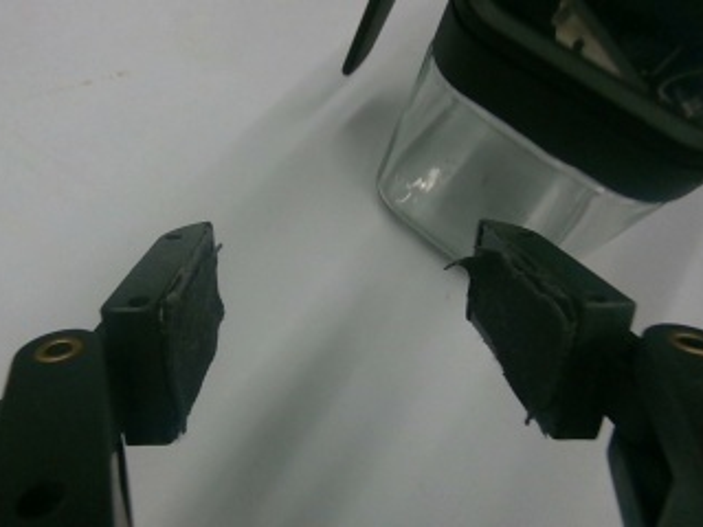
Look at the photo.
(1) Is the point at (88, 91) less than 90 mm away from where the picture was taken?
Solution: no
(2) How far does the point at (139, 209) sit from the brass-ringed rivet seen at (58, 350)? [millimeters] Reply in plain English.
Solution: Approximately 106 mm.
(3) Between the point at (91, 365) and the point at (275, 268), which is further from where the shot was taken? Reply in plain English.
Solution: The farther one is the point at (275, 268).
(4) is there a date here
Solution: no
